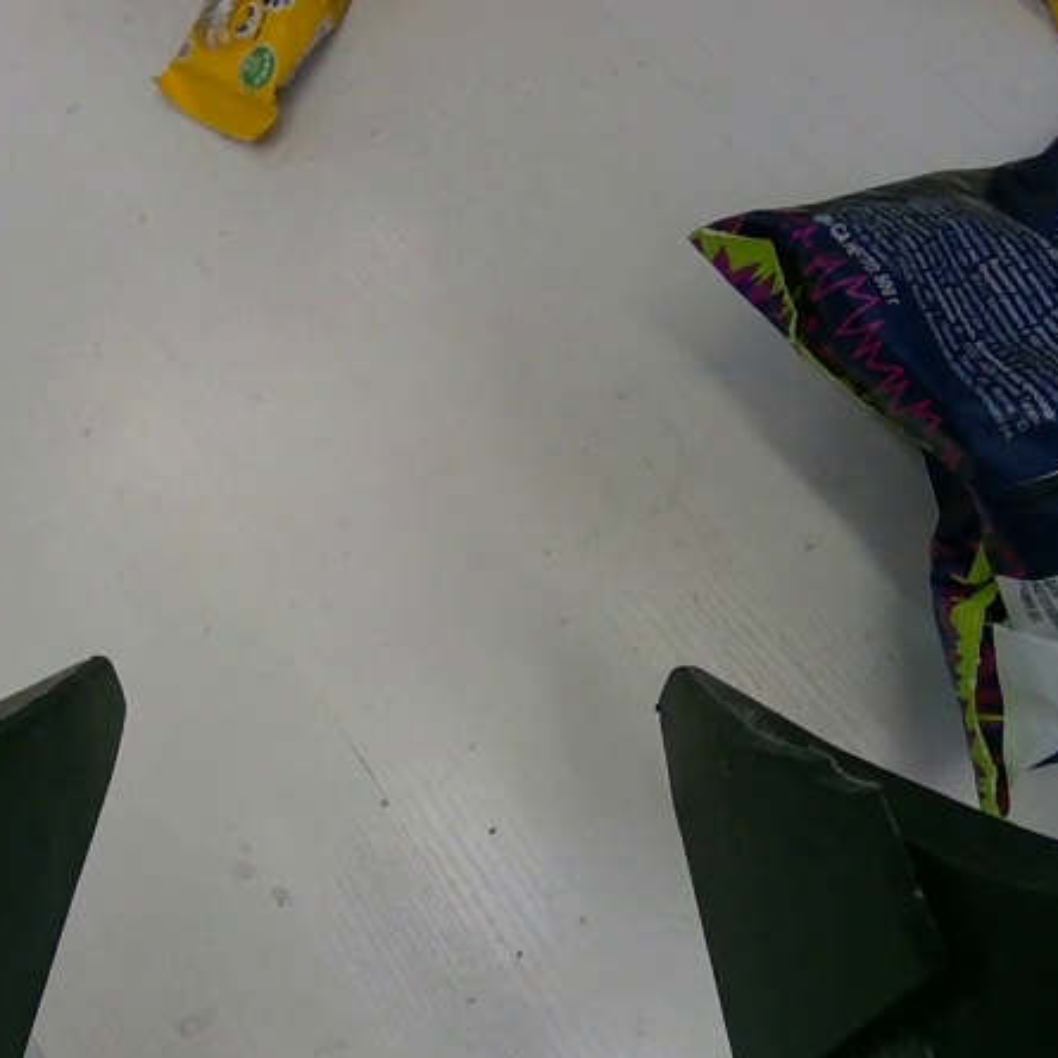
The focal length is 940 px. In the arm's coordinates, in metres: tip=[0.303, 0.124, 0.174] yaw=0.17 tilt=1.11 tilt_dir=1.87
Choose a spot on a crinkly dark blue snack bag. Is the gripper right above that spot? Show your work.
Crinkly dark blue snack bag: at (1002, 310)
Spot straight below the gripper: (523, 735)
Offset right in the image: about 0.122 m
Offset up in the image: about 0.092 m
Image right, in the arm's axes = (cos(yaw), sin(yaw)) = (cos(0.17), sin(0.17)) = (0.986, 0.169)
Image up, in the arm's axes = (-sin(yaw), cos(yaw)) = (-0.169, 0.986)
Move = offset right * image right + offset up * image up = 0.122 * (0.986, 0.169) + 0.092 * (-0.169, 0.986) = (0.105, 0.111) m
Goal = tip + move = (0.303, 0.124) + (0.105, 0.111) = (0.408, 0.235) m
Distance to move = sqrt(0.105^2 + 0.111^2) = 0.153 m
Lined up (within 0.02 m)? 0.153 >= 0.02, so no
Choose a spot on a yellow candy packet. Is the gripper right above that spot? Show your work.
Yellow candy packet: at (246, 48)
Spot straight below the gripper: (523, 735)
Offset right in the image: about -0.099 m
Offset up in the image: about 0.253 m
Image right, in the arm's axes = (cos(yaw), sin(yaw)) = (cos(0.17), sin(0.17)) = (0.986, 0.169)
Image up, in the arm's axes = (-sin(yaw), cos(yaw)) = (-0.169, 0.986)
Move = offset right * image right + offset up * image up = -0.099 * (0.986, 0.169) + 0.253 * (-0.169, 0.986) = (-0.140, 0.233) m
Goal = tip + move = (0.303, 0.124) + (-0.140, 0.233) = (0.163, 0.357) m
Distance to move = sqrt((-0.140)^2 + 0.233^2) = 0.272 m
Lined up (within 0.02 m)? 0.272 >= 0.02, so no
